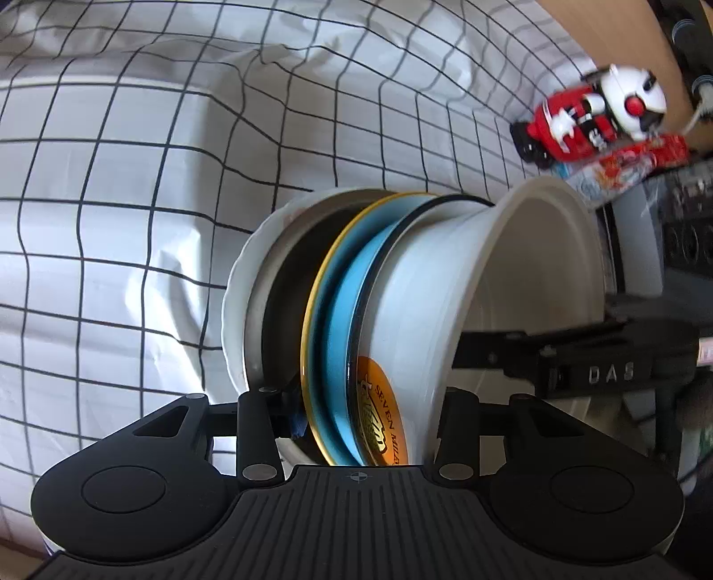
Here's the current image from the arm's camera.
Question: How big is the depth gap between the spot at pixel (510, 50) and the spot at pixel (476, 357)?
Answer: 16.6 cm.

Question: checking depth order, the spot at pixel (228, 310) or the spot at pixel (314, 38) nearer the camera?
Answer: The spot at pixel (228, 310).

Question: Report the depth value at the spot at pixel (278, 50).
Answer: 23.0 cm.

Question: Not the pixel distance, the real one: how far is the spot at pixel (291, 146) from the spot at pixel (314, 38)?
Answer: 12.0 cm.

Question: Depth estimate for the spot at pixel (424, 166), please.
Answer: 31.0 cm.

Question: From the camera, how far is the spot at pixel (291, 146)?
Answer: 24.4 cm.

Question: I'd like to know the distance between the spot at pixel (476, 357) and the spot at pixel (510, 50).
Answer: 41.4 cm.

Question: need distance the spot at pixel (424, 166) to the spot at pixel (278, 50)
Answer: 18.1 cm.

